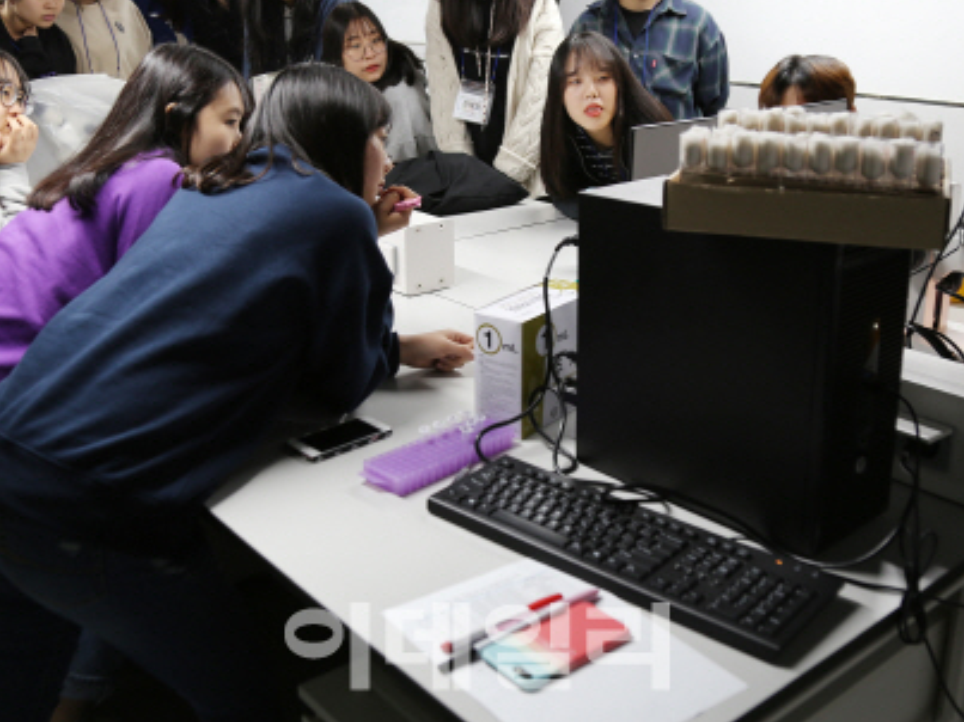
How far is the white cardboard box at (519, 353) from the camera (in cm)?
155.9
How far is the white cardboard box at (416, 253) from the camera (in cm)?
229.7
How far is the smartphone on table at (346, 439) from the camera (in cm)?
153.7
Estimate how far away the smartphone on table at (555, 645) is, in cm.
104.6
